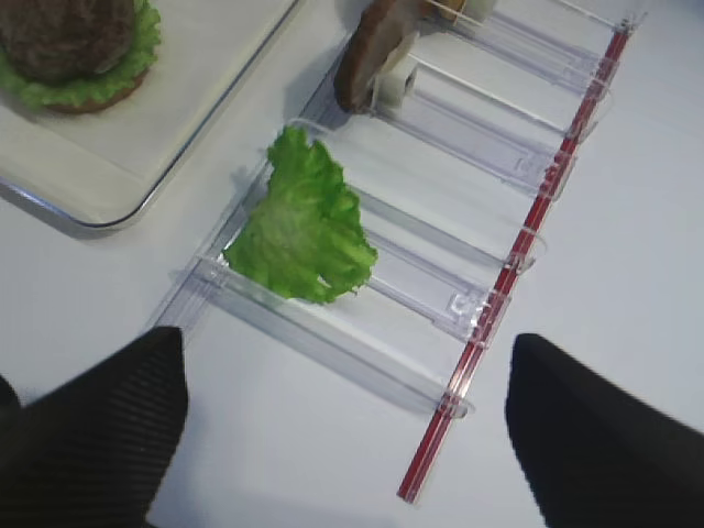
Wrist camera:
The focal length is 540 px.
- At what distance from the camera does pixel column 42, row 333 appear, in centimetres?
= 32.7
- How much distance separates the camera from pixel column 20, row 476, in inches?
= 2.5
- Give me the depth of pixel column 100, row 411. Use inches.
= 3.3
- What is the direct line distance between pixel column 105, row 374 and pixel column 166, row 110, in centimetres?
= 32.3
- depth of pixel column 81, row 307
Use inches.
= 13.1
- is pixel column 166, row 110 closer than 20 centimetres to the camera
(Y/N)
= N
